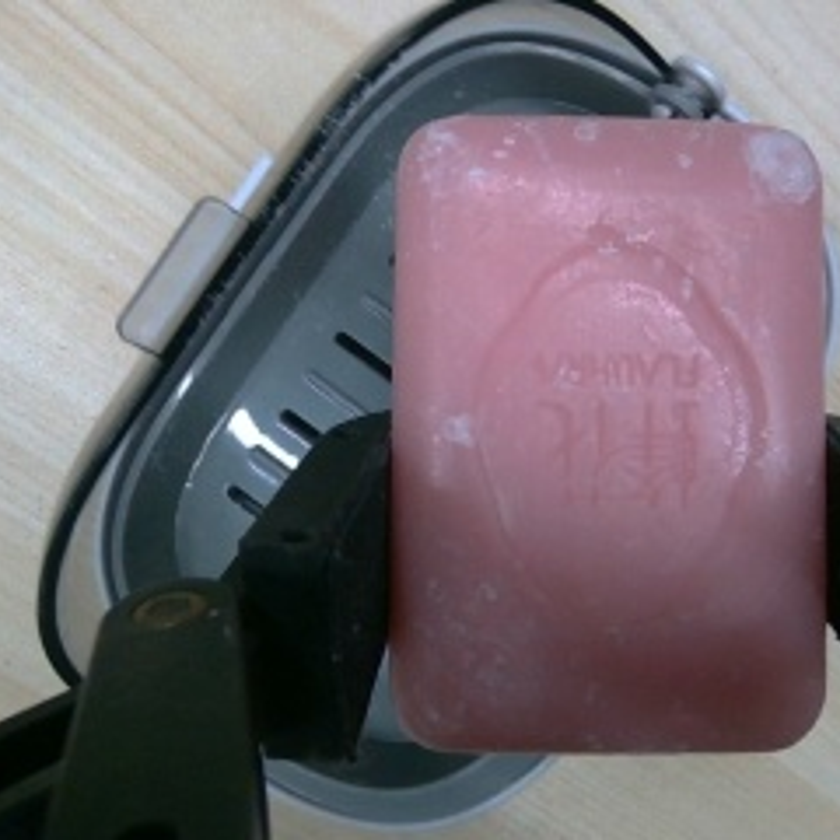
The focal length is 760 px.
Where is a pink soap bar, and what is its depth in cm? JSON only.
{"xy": [607, 488], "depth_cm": 8.3}
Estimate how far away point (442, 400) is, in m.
0.08
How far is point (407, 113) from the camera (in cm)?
12.6
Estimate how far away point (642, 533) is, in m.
0.08
